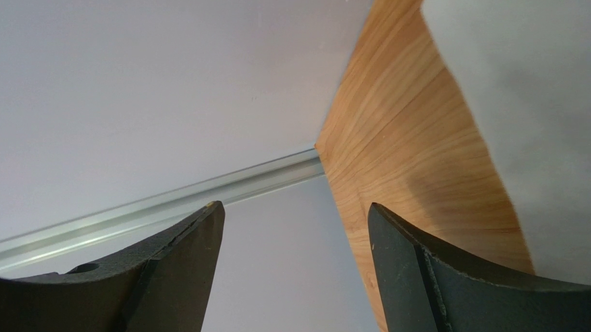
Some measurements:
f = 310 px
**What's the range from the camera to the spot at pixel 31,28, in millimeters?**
around 94mm

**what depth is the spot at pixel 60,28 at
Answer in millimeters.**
around 97mm

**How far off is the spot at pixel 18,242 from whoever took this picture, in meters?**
around 0.341m

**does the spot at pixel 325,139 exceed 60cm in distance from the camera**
no

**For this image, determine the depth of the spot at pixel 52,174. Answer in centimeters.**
around 20.7cm

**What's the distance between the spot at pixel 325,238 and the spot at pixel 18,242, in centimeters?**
around 34.4cm

